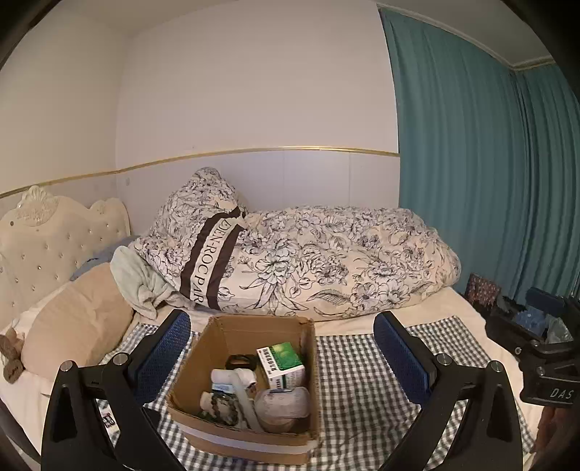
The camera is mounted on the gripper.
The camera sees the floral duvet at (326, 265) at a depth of 0.694 m.
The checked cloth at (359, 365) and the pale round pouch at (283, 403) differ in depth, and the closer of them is the pale round pouch.
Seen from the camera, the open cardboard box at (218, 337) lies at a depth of 0.471 m.
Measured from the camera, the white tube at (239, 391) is 0.371 m away.
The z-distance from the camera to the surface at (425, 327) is 0.551 m.
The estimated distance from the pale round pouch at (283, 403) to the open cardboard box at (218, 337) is 0.219 m.
